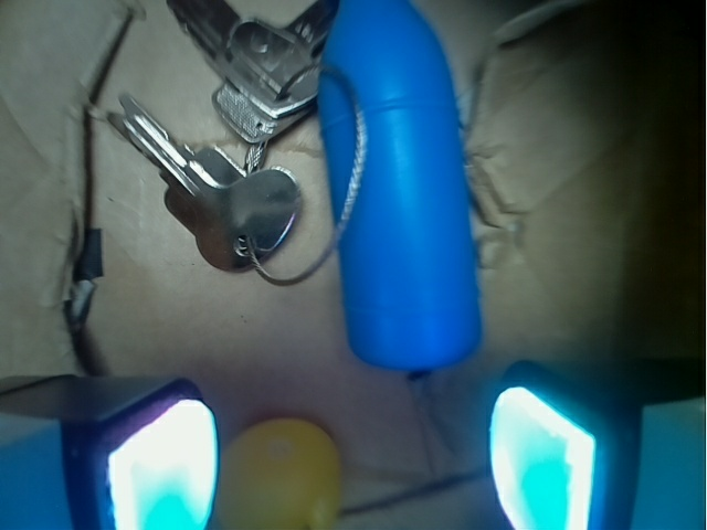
how far apart the surface at (652, 236) and the point located at (282, 476) Answer: 12.3 centimetres
From the surface at (507, 146), how far is the surface at (693, 340)? Answer: 8.3 centimetres
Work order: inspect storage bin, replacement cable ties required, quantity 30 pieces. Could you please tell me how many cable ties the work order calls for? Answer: The work order calls for 30 pieces.
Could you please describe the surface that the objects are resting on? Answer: They are resting on a worn, brownish surface that looks like creased cardboard.
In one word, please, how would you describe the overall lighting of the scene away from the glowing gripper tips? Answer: Dim
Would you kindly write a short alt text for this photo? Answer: A gripper's view of a blue bottle-shaped object, a set of metal keys on a wire loop, and a rounded yellow object.
